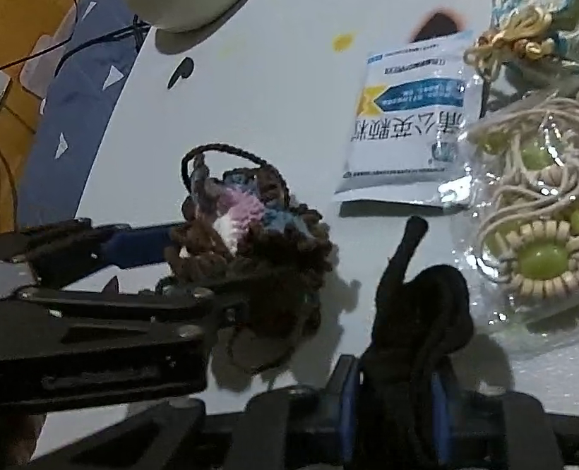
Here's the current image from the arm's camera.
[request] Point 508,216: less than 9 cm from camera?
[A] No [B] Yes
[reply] A
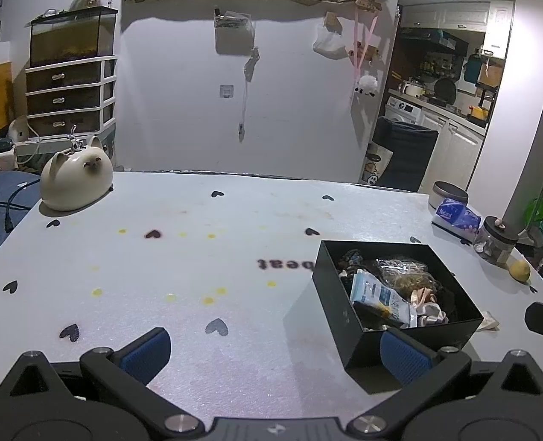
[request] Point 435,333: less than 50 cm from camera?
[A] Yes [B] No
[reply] A
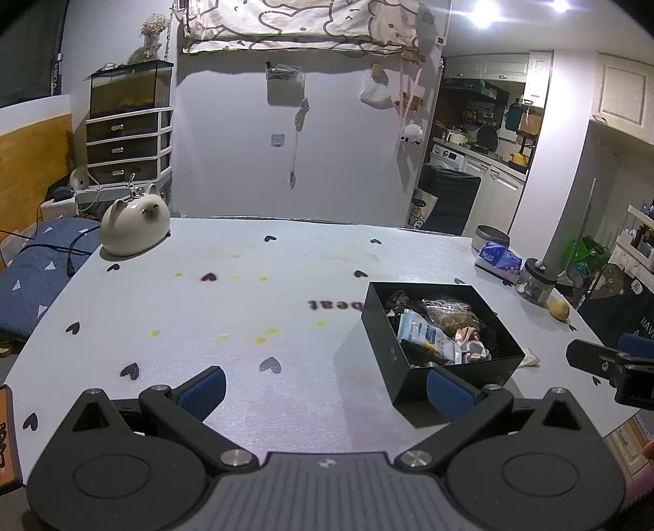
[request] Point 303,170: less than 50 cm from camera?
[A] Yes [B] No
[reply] B
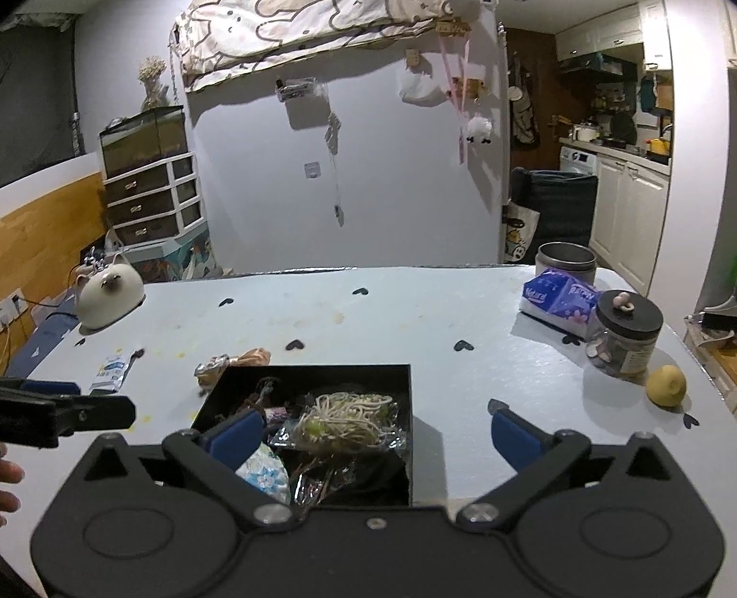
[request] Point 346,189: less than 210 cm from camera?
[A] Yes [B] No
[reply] A
